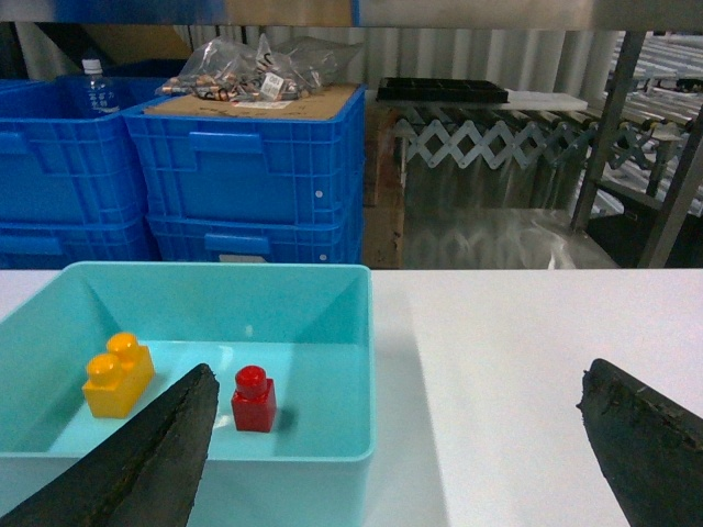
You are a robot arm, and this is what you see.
What's the distance between the red block at <253, 400> and the shelf at <612, 122>? Answer in a sentence.
=> Between the red block at <253, 400> and the shelf at <612, 122>, the distance is 1.312 m.
What's the distance between the spot at <140, 130> and the spot at <448, 115>? Answer in a sentence.
=> Between the spot at <140, 130> and the spot at <448, 115>, the distance is 1.175 m.
What's the distance between the spot at <259, 259> and the spot at <303, 261>? Answer in a sentence.
=> Between the spot at <259, 259> and the spot at <303, 261>, the distance is 0.071 m.
What's the distance between the spot at <133, 347> and the spot at <622, 138>? Answer in a sentence.
=> Between the spot at <133, 347> and the spot at <622, 138>, the distance is 1.718 m.
Does the shelf at <612, 122> lie farther from the camera than the red block at <253, 400>? Return a boolean.
=> true
Compare the depth of the spot at <132, 86> and the spot at <140, 130>; which is closer to the camera? Answer in a sentence.
=> Of the spot at <132, 86> and the spot at <140, 130>, the camera is closer to the spot at <140, 130>.
i need the depth for the spot at <303, 261>
Answer in a sentence.
=> The picture puts the spot at <303, 261> at a depth of 0.706 m.
